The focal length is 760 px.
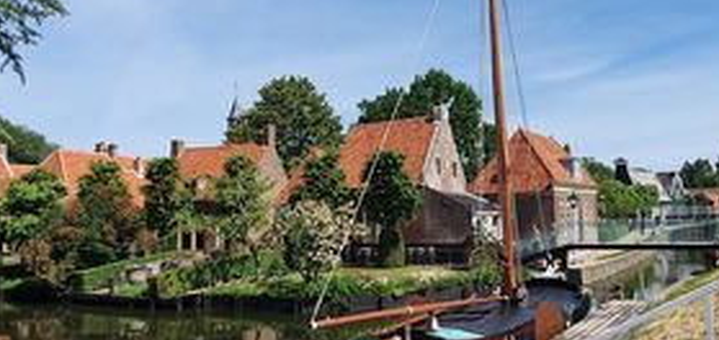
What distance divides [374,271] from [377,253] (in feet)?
10.0

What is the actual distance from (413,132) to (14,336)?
28.6 metres

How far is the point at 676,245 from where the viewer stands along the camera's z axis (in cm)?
3104

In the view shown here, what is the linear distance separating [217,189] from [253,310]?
9561 mm

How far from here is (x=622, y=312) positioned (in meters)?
20.4

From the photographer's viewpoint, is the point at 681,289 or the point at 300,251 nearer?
the point at 681,289

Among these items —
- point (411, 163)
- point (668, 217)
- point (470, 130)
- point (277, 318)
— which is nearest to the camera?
point (277, 318)

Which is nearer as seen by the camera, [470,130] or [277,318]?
[277,318]

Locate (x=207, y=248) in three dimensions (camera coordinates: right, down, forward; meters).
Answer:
(-9.29, 4.93, 49.47)

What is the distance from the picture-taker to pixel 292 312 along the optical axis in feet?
102

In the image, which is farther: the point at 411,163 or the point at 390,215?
the point at 411,163

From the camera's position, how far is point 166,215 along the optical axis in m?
41.0

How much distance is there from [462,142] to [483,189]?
23.0m

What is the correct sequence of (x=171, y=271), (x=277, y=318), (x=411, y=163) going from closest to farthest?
1. (x=277, y=318)
2. (x=171, y=271)
3. (x=411, y=163)

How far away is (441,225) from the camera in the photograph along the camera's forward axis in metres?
45.1

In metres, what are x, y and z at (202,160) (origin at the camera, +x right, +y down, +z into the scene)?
(-11.23, -0.65, 57.87)

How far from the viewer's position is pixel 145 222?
41.5 metres

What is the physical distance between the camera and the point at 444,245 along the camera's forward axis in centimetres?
4193

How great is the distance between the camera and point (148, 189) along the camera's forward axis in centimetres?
4136

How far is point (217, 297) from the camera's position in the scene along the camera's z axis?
32.9 meters

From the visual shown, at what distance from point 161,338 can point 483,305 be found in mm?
12026

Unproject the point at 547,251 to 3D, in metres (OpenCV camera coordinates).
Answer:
(8.54, 3.66, 33.71)

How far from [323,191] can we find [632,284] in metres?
17.2
